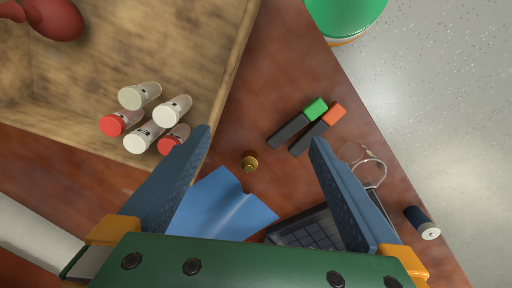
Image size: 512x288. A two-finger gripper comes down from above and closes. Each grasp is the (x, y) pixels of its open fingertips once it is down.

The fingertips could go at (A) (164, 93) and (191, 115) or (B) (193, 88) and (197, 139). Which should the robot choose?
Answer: A

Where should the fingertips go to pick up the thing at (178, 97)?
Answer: [[160, 94], [187, 124]]

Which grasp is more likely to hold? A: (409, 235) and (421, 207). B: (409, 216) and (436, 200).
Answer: A

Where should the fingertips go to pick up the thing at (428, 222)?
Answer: [[407, 228], [434, 215]]

